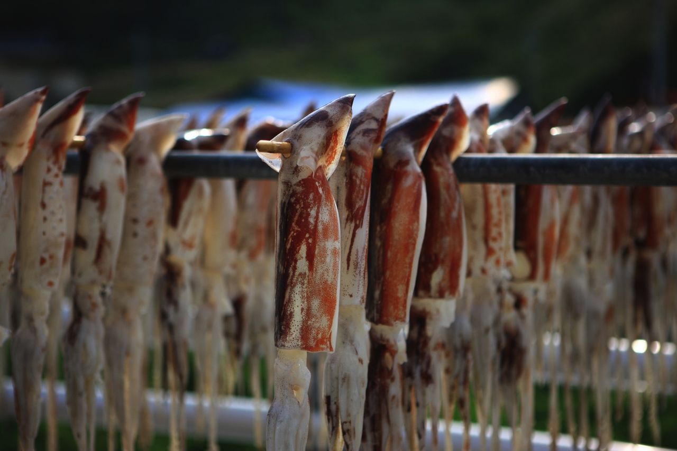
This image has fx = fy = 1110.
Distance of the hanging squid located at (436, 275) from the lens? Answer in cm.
122.4 centimetres
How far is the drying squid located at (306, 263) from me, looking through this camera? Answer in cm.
106.5 centimetres
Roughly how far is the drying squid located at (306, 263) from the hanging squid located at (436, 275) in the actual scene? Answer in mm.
212 millimetres
